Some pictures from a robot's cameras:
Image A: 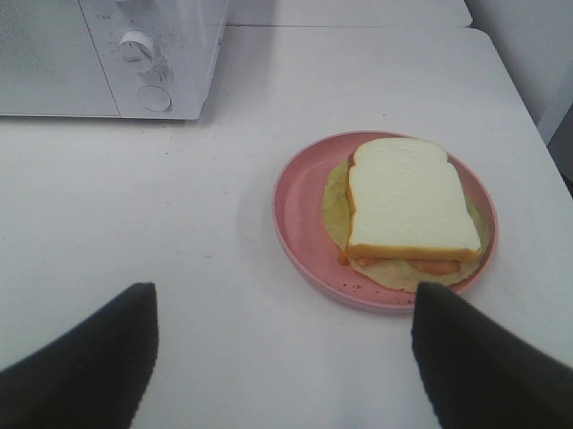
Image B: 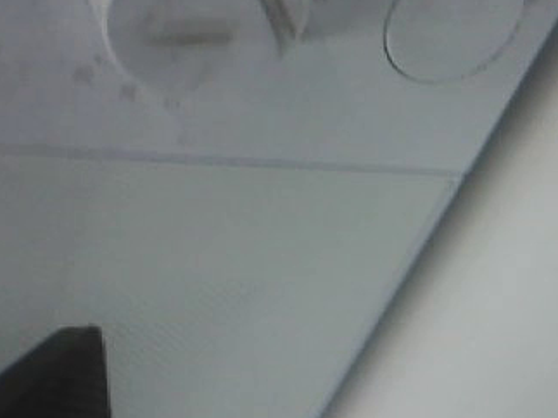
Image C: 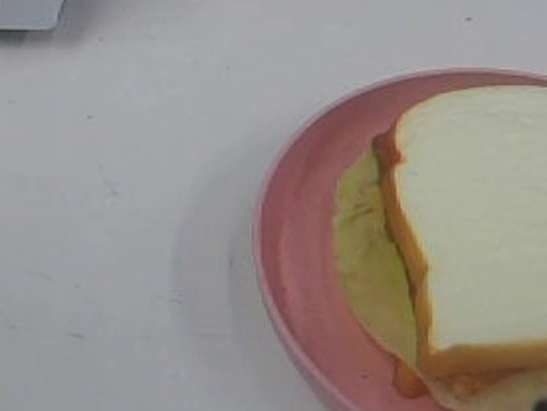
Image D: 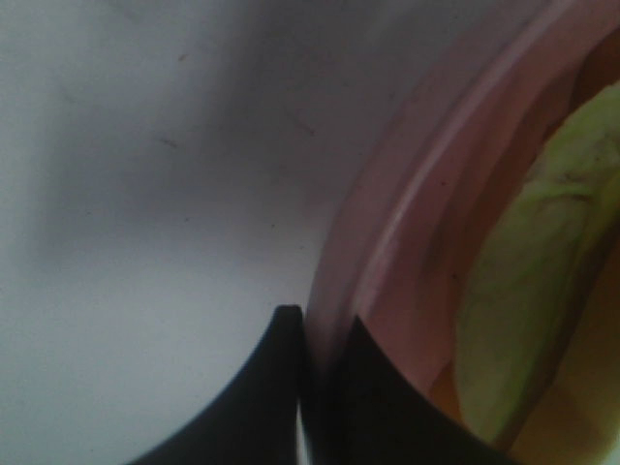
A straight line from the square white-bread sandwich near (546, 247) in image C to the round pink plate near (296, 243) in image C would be 10.6 centimeters long.
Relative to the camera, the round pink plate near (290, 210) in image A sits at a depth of 44.1 centimeters.
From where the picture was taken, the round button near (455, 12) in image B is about 18.8 centimeters away.
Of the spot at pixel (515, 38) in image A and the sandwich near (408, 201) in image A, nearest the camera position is the sandwich near (408, 201) in image A.
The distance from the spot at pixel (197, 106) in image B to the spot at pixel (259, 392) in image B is 12.1 centimeters.
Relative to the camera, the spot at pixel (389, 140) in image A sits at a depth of 44.4 centimeters.
